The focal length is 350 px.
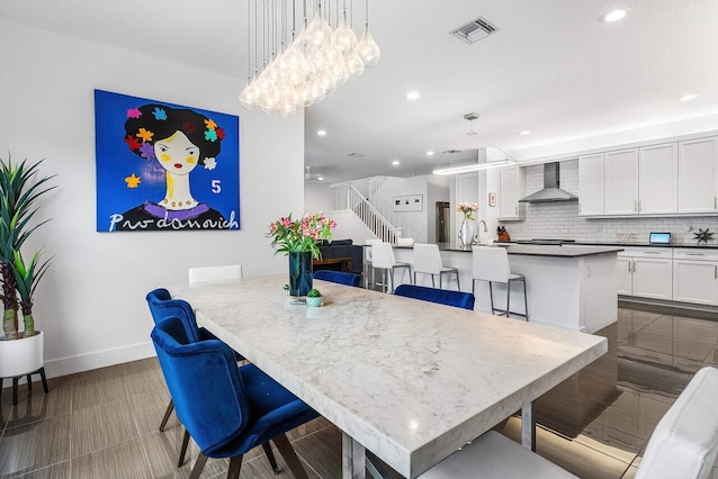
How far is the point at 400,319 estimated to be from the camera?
1.52 meters

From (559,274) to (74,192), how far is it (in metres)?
4.70

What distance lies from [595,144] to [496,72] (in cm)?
357

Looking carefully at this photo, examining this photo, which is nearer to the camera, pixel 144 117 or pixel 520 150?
pixel 144 117

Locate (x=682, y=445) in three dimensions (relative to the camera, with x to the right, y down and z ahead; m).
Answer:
(0.50, 0.32, 0.54)

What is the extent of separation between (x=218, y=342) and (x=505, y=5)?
113 inches

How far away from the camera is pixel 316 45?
192cm

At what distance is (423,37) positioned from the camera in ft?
9.60

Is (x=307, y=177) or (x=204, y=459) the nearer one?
(x=204, y=459)

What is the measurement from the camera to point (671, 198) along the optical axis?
5174 mm

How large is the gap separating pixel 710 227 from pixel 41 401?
26.3 feet

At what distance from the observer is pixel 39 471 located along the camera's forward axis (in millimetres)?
1739

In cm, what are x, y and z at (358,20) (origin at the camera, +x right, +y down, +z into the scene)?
(0, -170, 271)

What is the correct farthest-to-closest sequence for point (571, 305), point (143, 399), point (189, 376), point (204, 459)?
1. point (571, 305)
2. point (143, 399)
3. point (204, 459)
4. point (189, 376)

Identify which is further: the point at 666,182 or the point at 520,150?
the point at 520,150

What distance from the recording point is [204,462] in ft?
4.47

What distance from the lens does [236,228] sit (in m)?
3.72

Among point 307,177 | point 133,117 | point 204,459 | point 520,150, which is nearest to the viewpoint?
point 204,459

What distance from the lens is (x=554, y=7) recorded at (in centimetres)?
253

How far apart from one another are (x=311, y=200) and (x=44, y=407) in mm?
9252

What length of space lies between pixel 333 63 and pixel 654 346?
3.94m

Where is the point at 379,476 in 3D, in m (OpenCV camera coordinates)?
(0.06, 0.73, 1.08)

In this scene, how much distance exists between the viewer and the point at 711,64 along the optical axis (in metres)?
3.38
